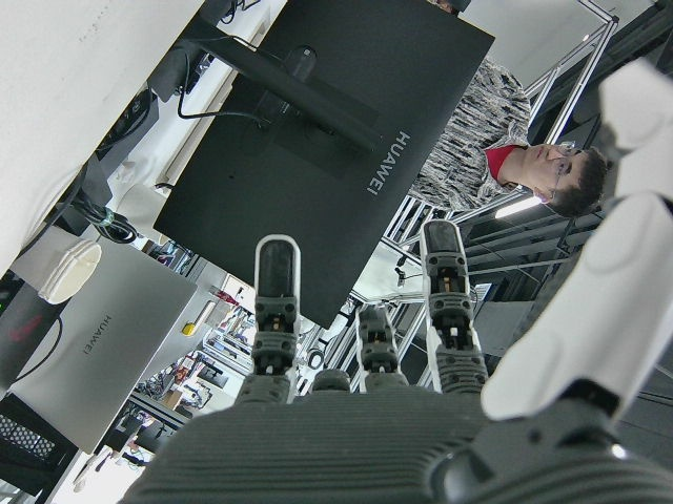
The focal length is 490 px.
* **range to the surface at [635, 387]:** 4 in
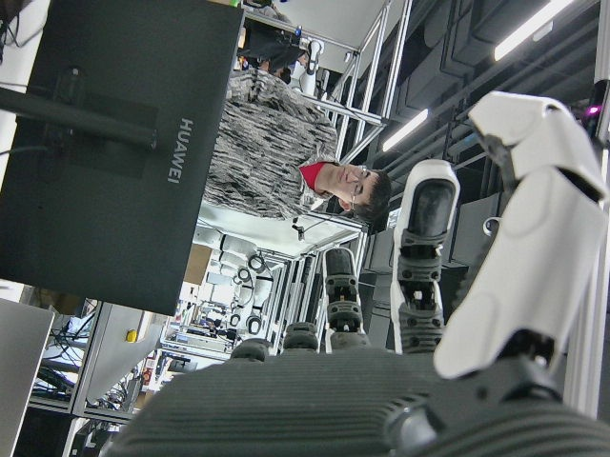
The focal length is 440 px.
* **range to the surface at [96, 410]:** 80 in
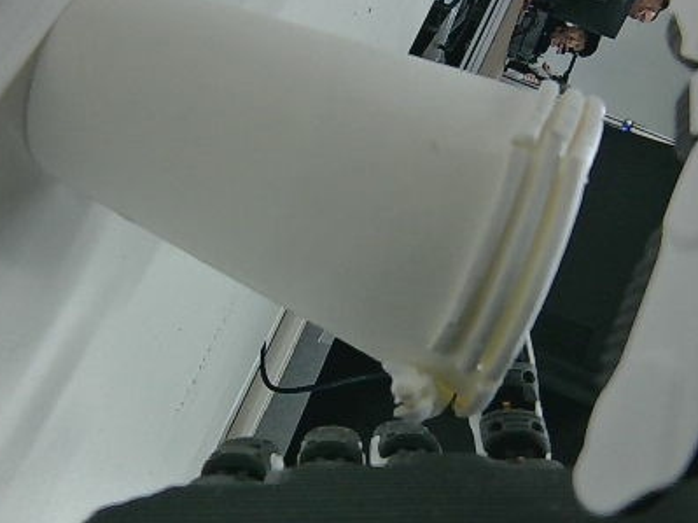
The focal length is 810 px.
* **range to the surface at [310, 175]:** 6 in
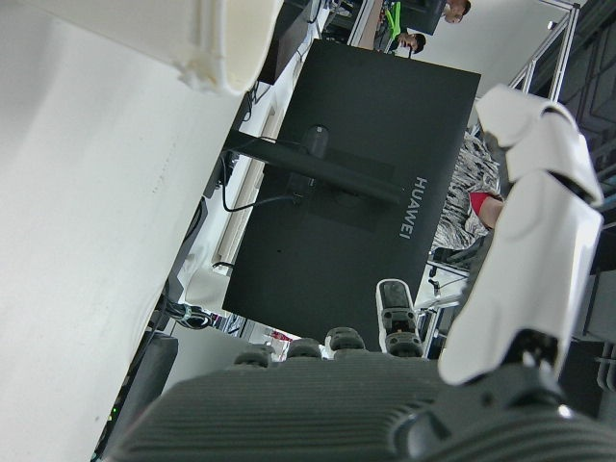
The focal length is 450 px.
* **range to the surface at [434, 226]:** 30 in
